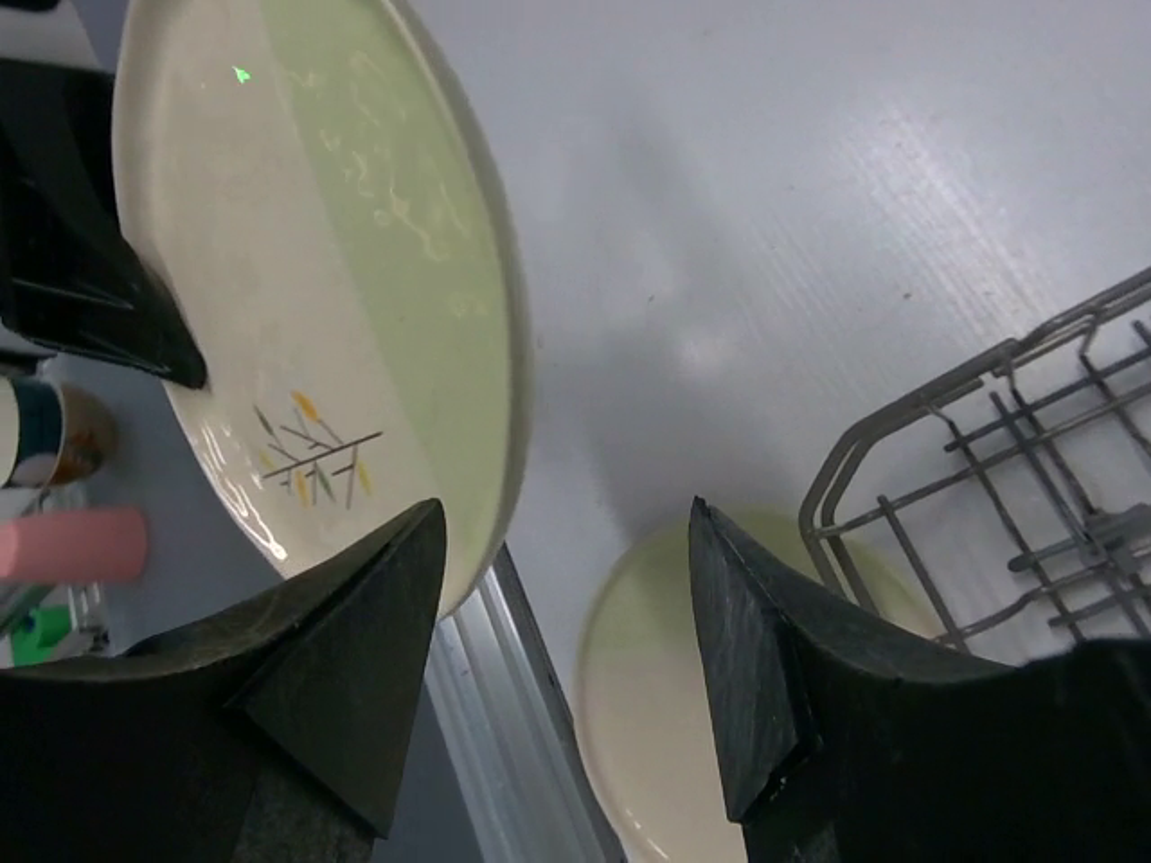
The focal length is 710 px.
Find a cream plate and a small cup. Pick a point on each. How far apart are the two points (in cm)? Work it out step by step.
Cream plate: at (310, 193), depth ~ 19.3 cm
Small cup: at (58, 432), depth ~ 70.4 cm
Offset in the image plane ~ 46.3 cm
Depth offset = 70.4 - 19.3 = 51.1 cm
Distance = sqrt(offset in the image plane**2 + depth offset**2) = sqrt(46.3**2 + 51.1**2) = 69.0 cm
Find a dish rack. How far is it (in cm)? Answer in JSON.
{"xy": [1081, 570], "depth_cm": 29.8}
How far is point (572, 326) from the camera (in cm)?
45.3
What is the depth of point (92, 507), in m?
0.706
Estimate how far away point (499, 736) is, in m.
0.453
